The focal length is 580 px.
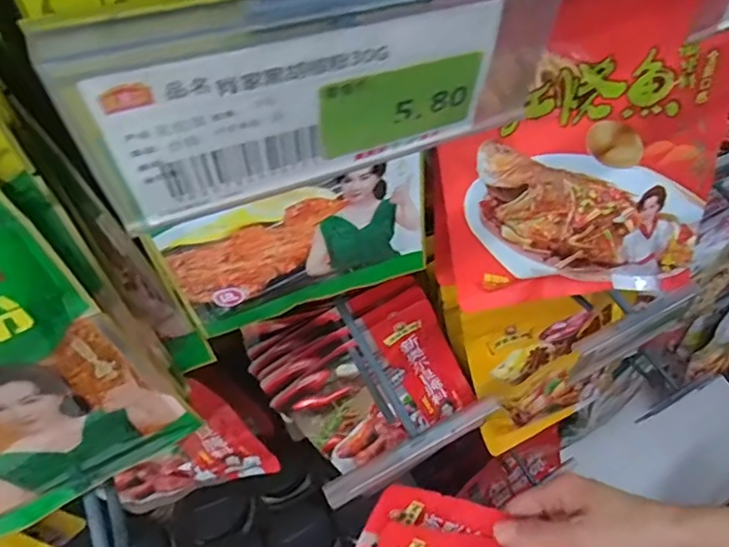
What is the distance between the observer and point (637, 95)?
0.28 meters

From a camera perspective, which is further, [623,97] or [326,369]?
[326,369]

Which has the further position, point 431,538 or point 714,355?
point 714,355

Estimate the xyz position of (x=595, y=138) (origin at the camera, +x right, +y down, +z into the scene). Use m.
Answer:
(0.124, -0.072, 0.294)

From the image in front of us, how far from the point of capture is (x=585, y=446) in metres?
1.09

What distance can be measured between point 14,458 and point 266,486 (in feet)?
1.10

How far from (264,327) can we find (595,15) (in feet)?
0.94

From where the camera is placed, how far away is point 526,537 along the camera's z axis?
14.60 inches

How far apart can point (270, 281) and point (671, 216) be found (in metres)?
0.23

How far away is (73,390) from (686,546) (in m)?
0.34

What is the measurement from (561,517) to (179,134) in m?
0.36

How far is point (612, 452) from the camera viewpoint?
105.4cm

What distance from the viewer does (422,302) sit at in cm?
41.0

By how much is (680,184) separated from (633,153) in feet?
0.13

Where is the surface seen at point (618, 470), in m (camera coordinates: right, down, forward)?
(0.488, 0.379, 1.050)

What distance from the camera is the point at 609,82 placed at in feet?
0.90

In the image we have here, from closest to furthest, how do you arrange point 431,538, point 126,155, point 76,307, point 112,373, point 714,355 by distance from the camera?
point 126,155, point 76,307, point 112,373, point 431,538, point 714,355

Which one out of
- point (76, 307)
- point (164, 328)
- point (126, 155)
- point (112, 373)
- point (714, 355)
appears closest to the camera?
point (126, 155)

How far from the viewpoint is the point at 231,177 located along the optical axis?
0.14m

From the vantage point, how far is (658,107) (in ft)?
0.91

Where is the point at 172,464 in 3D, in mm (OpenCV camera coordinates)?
(-136, 141, 472)

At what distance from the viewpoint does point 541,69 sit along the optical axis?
0.898ft

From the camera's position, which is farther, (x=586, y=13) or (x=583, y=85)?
(x=583, y=85)
